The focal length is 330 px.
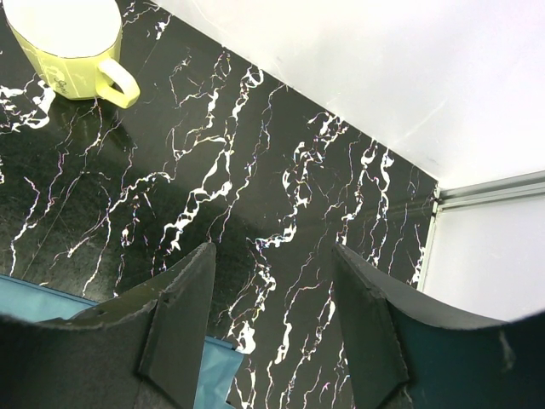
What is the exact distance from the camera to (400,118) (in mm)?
489

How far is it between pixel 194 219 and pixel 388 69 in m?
0.303

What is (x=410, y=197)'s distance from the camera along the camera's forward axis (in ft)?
1.862

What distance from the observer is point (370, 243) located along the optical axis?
51.8 cm

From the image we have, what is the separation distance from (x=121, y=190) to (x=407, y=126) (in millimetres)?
406

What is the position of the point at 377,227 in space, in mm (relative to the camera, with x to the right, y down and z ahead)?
(162, 31, 529)

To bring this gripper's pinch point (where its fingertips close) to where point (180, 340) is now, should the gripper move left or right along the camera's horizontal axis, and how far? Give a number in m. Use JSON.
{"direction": "left", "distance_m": 0.026}

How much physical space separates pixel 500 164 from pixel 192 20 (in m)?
0.496

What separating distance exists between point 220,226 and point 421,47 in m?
0.311

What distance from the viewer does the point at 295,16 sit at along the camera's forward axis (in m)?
0.383

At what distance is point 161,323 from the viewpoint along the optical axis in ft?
0.267

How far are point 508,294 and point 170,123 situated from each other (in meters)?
0.521

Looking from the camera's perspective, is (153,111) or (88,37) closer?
(88,37)

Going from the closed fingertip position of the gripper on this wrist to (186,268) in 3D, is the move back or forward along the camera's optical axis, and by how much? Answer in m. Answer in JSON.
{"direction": "back", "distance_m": 0.037}

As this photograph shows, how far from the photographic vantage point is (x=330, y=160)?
509mm

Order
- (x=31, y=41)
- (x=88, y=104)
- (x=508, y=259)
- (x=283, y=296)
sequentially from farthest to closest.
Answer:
(x=508, y=259)
(x=283, y=296)
(x=88, y=104)
(x=31, y=41)

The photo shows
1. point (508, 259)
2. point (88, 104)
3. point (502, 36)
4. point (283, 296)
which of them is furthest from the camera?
point (508, 259)

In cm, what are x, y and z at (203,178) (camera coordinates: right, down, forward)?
(-9.2, -3.7, 42.1)

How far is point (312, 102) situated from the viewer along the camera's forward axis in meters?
0.509

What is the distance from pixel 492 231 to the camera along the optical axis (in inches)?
20.94

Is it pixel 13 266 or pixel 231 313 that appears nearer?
pixel 13 266

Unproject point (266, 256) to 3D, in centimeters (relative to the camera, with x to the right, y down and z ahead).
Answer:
(-1.2, 6.3, 44.4)

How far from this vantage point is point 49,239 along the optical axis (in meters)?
0.344

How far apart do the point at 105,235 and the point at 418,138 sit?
18.04 inches

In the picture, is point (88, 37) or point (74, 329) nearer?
point (74, 329)

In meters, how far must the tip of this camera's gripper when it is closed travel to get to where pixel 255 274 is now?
0.293

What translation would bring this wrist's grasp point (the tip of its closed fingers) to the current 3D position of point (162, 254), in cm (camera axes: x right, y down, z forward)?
(-13.1, 3.4, 23.9)
